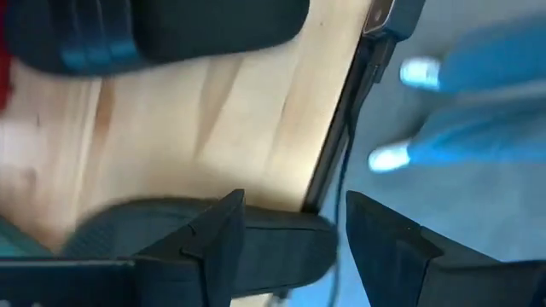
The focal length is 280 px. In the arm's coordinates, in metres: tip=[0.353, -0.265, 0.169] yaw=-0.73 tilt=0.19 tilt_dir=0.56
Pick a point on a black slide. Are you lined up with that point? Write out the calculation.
Black slide: pixel (281, 246)
Where the gripper would land: (276, 147)
Offset right in the image ≈ 0.002 m
Offset up in the image ≈ -0.088 m
Image right, in the arm's axes = (cos(yaw), sin(yaw)) = (cos(-0.73), sin(-0.73)) = (0.745, -0.667)
Image up, in the arm's axes = (-sin(yaw), cos(yaw)) = (0.667, 0.745)
Move = offset right · image right + offset up · image up = 0.002 · (0.745, -0.667) + (-0.088) · (0.667, 0.745) = (-0.057, -0.067) m
Target = tip + move = (0.353, -0.265) + (-0.057, -0.067) = (0.296, -0.332) m
Distance to move = √((-0.057)² + (-0.067)²) = 0.088 m
Lined up (within 0.02 m)? 0.088 ≥ 0.02, so no
